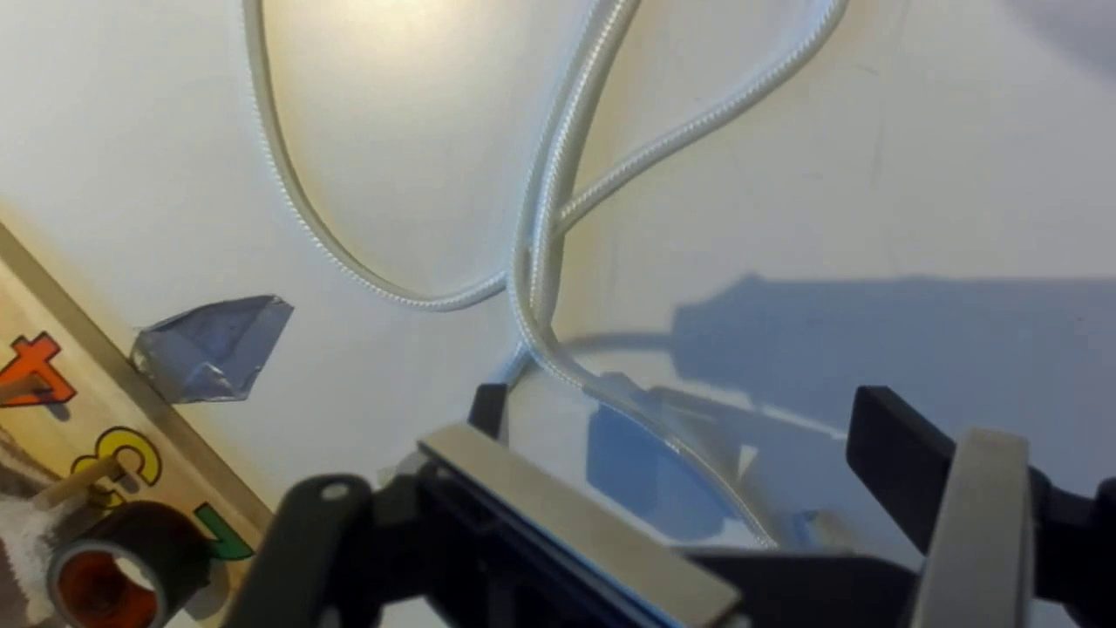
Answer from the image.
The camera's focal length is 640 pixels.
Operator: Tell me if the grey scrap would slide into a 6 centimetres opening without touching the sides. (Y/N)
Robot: Y
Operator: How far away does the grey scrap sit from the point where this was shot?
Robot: 24.6 centimetres
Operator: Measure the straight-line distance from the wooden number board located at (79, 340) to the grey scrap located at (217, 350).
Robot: 4.8 centimetres
